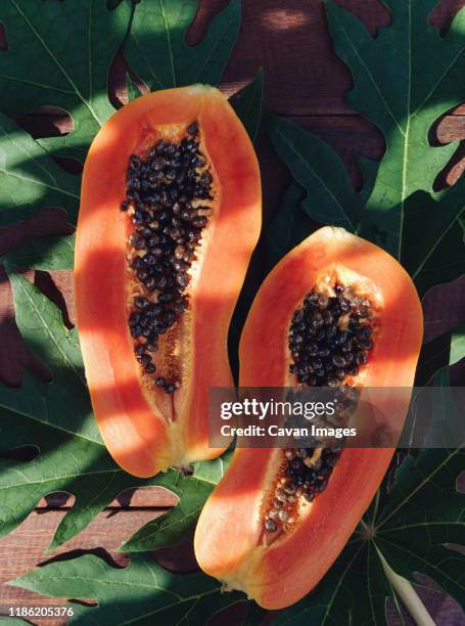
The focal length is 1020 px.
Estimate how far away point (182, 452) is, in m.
0.590
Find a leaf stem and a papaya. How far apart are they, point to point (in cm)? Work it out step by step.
Leaf stem: at (407, 594), depth ~ 60.2 cm
Papaya: at (164, 269), depth ~ 58.7 cm
Offset across the image ~ 23.8 cm
Depth offset = 60.2 - 58.7 = 1.5 cm
Distance = sqrt(offset across the image**2 + depth offset**2) = sqrt(23.8**2 + 1.5**2) = 23.8 cm
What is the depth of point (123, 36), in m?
0.630
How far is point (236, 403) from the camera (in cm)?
59.4
